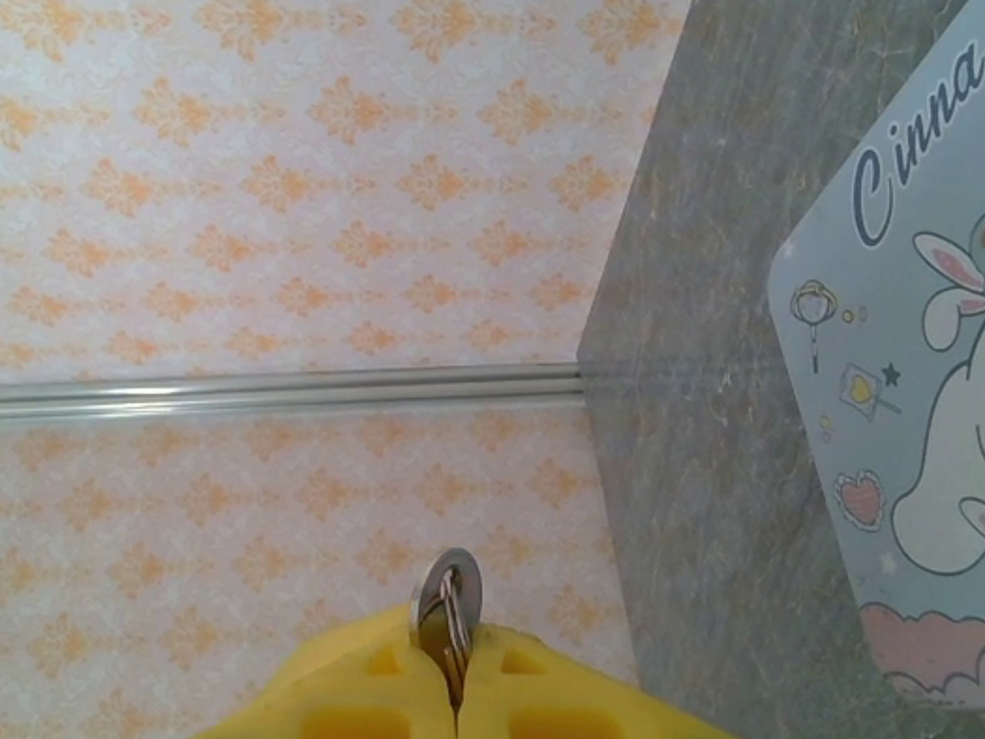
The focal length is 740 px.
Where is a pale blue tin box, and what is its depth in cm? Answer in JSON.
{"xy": [963, 417], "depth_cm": 15.2}
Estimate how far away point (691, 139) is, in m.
0.47
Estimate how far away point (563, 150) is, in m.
0.57
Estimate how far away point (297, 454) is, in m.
0.80
